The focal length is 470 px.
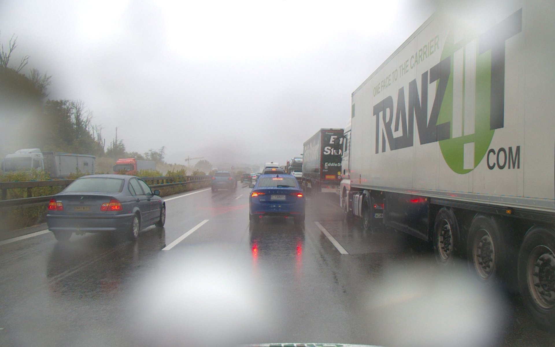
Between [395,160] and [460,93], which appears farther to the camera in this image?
[395,160]

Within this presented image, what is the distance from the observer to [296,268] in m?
13.5

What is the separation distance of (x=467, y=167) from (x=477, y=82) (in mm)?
1075

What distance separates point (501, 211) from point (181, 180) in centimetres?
3276

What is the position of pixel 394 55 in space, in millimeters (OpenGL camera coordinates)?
(2441, 2393, -10152)

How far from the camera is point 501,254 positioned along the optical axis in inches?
220

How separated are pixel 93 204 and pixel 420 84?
6.58 metres

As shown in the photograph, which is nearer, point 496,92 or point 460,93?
point 496,92

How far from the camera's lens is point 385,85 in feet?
35.8

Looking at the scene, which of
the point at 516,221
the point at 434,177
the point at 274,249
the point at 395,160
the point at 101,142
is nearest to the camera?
the point at 516,221

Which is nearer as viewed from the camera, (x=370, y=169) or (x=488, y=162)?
(x=488, y=162)

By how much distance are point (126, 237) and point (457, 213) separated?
20.6 ft

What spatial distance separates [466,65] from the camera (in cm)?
638

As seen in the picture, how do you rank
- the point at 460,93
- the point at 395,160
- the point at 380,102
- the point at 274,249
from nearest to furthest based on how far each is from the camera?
the point at 460,93 < the point at 395,160 < the point at 380,102 < the point at 274,249

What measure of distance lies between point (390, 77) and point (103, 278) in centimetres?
720

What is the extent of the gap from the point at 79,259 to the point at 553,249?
8.16 m

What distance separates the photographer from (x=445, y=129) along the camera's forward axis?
7.06m

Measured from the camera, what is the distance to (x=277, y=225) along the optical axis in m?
13.7

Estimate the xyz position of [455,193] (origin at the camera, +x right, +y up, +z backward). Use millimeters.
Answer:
(2485, -316, -6694)

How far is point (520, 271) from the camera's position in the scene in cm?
475

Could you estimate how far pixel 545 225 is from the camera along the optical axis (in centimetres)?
434

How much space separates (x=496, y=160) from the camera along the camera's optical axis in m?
5.42

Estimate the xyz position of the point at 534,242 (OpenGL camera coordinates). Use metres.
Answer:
(2.32, -0.63, -4.28)
